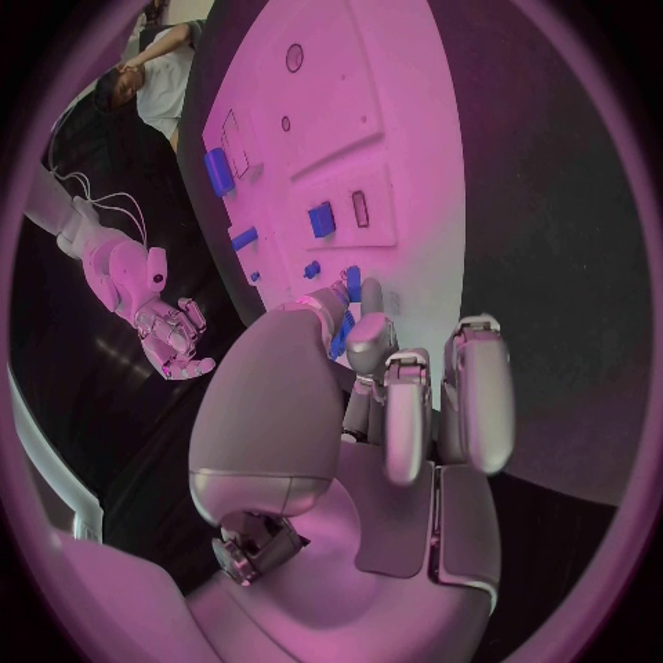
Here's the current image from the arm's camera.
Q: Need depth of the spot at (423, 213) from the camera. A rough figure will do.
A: The spot at (423, 213) sits about 0.12 m away.
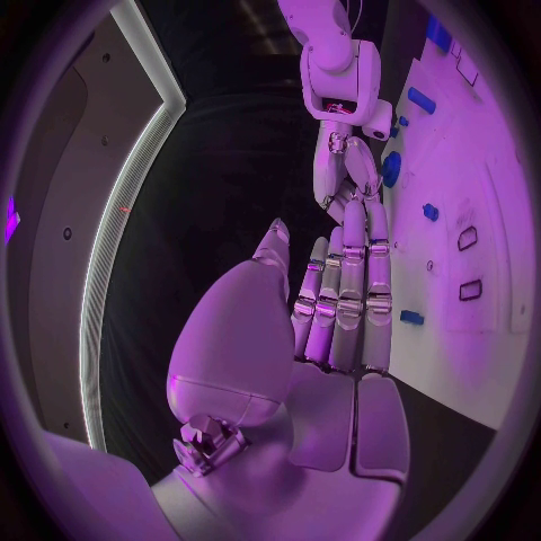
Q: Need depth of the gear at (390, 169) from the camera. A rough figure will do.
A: The gear at (390, 169) sits about 0.22 m away.
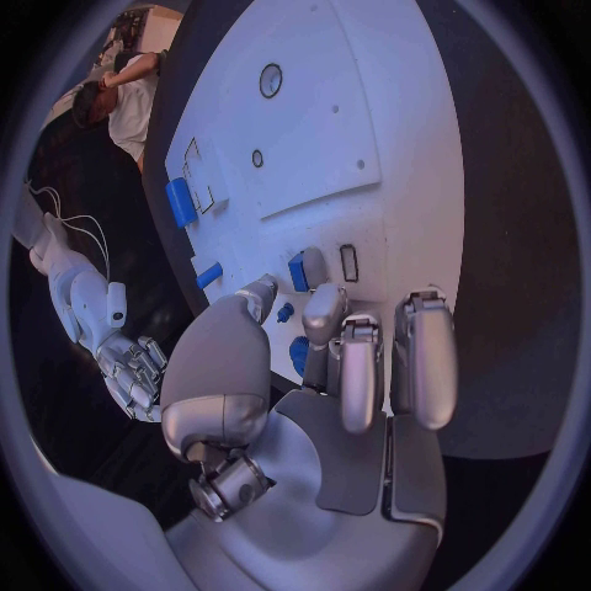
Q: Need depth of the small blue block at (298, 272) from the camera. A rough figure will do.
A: The small blue block at (298, 272) sits about 0.13 m away.
